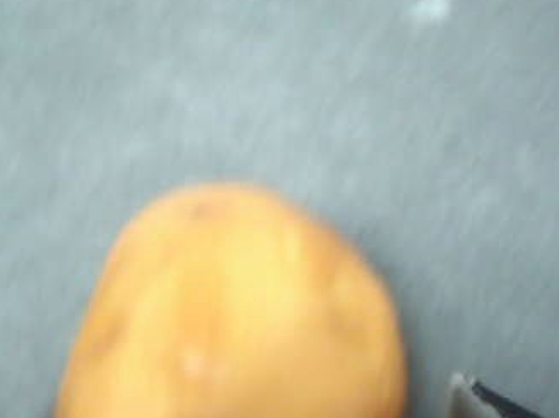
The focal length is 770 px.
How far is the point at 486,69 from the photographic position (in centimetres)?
23.3

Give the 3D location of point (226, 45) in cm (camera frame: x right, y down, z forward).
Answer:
(-1.6, -4.8, 22.9)

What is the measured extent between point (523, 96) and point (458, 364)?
0.088 metres

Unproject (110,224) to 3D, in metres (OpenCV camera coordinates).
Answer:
(-0.042, 0.004, 0.190)

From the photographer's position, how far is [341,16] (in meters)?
0.240

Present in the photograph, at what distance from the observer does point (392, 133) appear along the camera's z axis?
8.47 inches

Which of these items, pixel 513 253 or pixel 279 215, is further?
pixel 513 253

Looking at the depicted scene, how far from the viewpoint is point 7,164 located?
19.7 cm

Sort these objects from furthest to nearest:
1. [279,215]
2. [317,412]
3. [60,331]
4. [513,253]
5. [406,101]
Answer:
[406,101] → [513,253] → [60,331] → [279,215] → [317,412]

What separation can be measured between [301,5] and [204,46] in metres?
0.035

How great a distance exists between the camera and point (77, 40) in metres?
0.225

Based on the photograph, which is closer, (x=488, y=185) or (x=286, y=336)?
(x=286, y=336)

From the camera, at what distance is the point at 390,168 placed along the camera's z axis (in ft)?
0.683

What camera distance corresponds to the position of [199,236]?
0.427ft

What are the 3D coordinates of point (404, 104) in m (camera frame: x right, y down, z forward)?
(0.034, -0.029, 0.222)

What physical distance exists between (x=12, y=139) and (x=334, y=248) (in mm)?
109

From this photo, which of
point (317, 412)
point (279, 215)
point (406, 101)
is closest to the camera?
point (317, 412)

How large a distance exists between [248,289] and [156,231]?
0.080 feet

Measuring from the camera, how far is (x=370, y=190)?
8.01 inches

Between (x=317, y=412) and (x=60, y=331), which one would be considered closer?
(x=317, y=412)

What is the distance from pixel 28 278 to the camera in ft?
0.586

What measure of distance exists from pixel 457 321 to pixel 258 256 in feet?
0.250

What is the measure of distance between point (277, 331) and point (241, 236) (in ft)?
0.064
